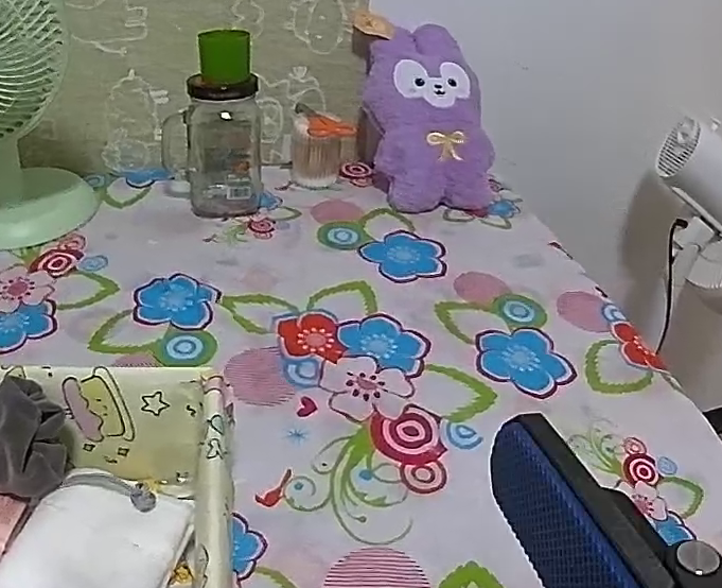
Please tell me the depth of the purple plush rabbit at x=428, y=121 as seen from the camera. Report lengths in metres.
0.688 m
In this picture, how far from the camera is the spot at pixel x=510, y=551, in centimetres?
35.5 cm
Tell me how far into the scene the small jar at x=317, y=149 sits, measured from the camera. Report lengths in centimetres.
71.6 cm
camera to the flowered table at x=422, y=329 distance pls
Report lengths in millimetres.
529 mm
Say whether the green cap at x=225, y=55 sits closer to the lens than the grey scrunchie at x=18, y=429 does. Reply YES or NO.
NO
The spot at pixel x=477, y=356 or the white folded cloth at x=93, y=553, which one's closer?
The white folded cloth at x=93, y=553
